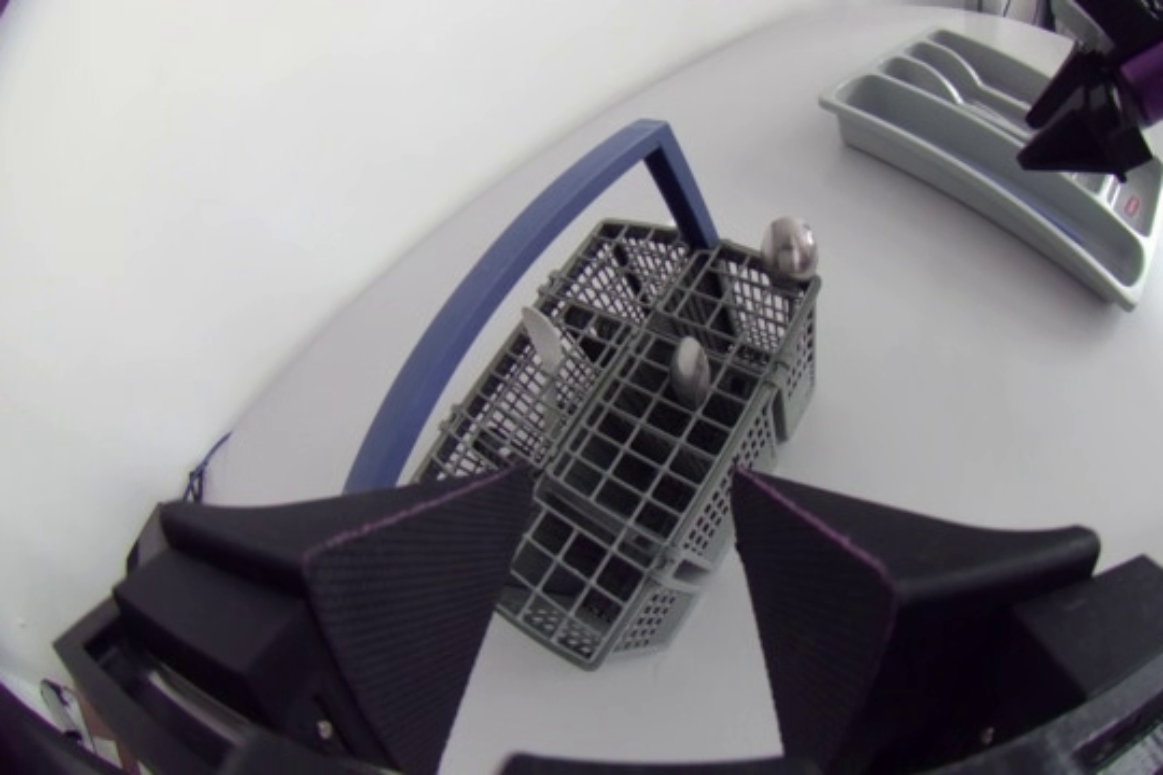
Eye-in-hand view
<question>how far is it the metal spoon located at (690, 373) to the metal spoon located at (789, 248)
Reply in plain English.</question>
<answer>About 79 millimeters.</answer>
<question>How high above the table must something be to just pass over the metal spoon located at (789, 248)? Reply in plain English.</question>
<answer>Its top is 149 millimeters up.</answer>
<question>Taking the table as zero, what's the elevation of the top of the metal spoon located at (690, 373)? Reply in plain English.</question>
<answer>It reaches 147 millimeters.</answer>
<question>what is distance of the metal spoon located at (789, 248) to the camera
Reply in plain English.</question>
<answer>It's 226 millimeters away.</answer>
